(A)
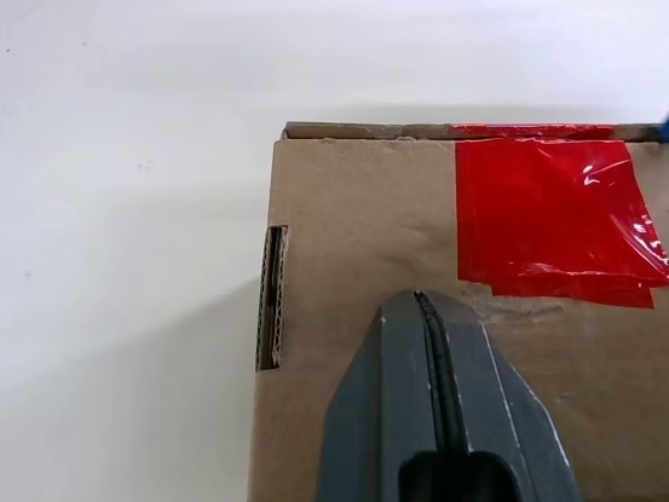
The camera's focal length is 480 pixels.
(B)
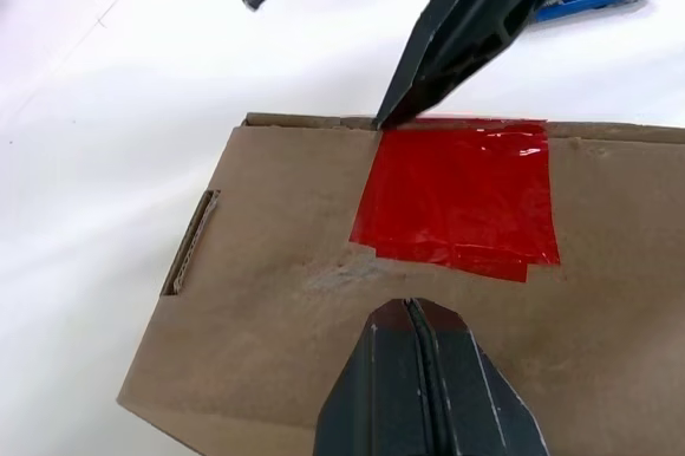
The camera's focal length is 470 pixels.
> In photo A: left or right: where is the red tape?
right
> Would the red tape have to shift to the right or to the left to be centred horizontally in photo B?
left
